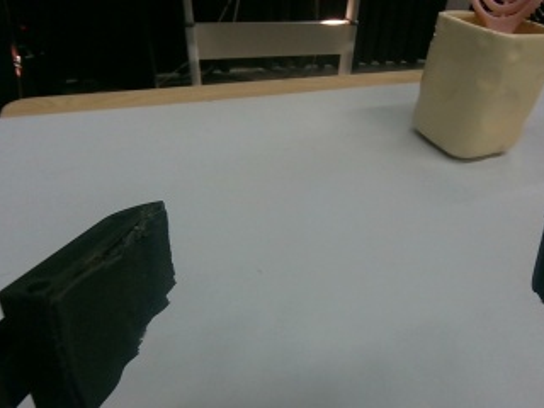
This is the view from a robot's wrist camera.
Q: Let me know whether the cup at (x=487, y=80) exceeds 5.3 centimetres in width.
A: yes
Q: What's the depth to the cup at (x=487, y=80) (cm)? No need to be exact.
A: 29
